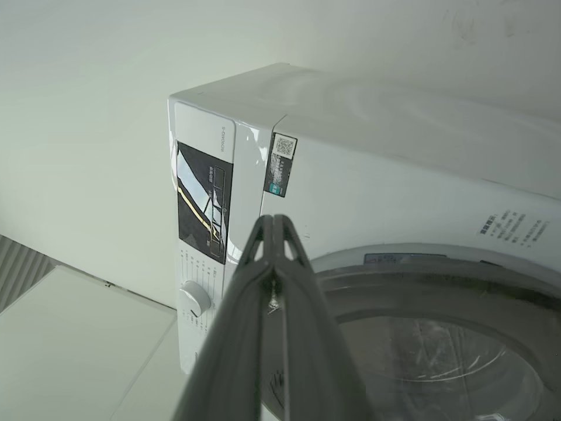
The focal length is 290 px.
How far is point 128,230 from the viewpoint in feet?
4.442

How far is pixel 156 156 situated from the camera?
1098 millimetres

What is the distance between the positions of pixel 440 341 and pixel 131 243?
4.516ft

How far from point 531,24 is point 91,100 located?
1347 mm

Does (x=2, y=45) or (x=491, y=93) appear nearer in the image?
(x=491, y=93)

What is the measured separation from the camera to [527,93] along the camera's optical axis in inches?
27.05

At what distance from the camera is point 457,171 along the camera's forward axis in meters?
0.265

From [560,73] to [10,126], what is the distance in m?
1.968

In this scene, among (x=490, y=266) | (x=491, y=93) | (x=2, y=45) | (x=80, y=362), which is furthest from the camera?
(x=80, y=362)

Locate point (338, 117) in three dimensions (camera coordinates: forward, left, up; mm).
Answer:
(345, -68, 110)

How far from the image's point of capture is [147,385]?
4.031ft

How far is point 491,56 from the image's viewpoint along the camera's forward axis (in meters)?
0.674

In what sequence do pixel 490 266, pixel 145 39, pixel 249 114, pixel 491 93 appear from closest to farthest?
pixel 490 266
pixel 249 114
pixel 491 93
pixel 145 39

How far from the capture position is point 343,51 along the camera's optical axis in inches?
29.73

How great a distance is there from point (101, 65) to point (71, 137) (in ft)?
1.235

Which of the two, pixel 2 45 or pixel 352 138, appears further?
pixel 2 45

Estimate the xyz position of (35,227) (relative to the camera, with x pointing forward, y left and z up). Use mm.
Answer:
(1573, 1403, -96)

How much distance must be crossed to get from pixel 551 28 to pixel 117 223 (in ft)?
5.346

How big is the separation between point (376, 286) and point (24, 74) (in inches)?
59.50

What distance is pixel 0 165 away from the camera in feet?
4.569

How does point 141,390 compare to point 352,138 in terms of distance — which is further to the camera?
point 141,390

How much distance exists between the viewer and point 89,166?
1225 millimetres

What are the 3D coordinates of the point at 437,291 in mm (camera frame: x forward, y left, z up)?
(275, -147, -76)
